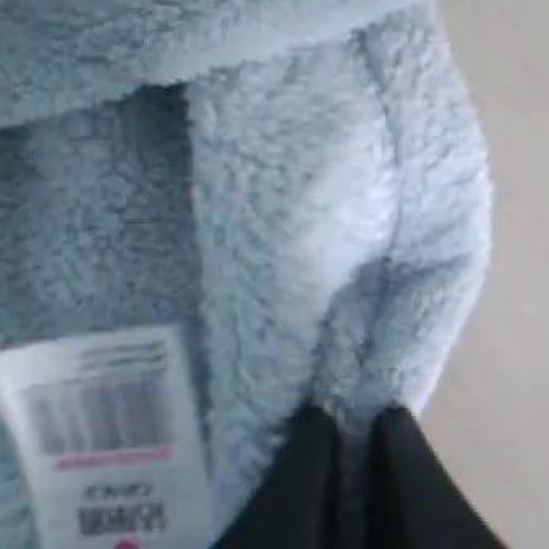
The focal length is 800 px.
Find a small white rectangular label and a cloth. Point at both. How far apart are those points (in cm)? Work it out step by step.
Small white rectangular label: pixel (109, 454), depth ≈ 12.6 cm
Cloth: pixel (391, 227), depth ≈ 11.9 cm
Gap across the image ≈ 5.6 cm
Depth gap = 12.6 - 11.9 = 0.7 cm
Straight-line distance = sqrt(gap across the image^2 + depth gap^2) = sqrt(5.6^2 + 0.7^2) = 5.6 cm
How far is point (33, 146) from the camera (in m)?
0.125
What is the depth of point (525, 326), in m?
0.135
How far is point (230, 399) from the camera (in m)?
0.119
